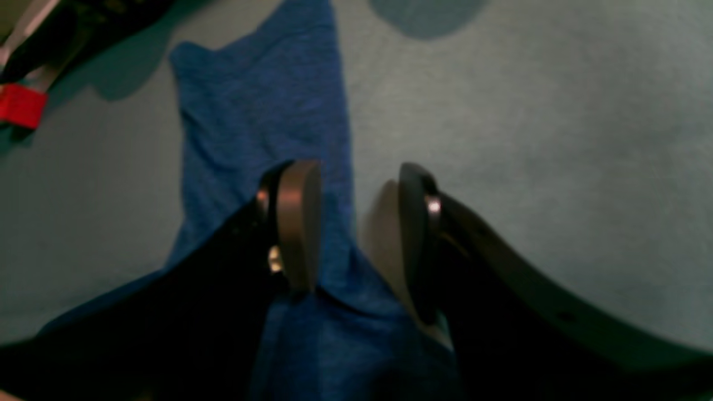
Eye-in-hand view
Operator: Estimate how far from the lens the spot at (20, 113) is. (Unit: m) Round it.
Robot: 0.23 m.
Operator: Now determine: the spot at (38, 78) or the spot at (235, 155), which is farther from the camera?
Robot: The spot at (38, 78).
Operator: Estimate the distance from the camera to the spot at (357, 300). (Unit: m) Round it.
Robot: 0.12 m.
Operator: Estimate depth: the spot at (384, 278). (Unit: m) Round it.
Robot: 0.12 m.
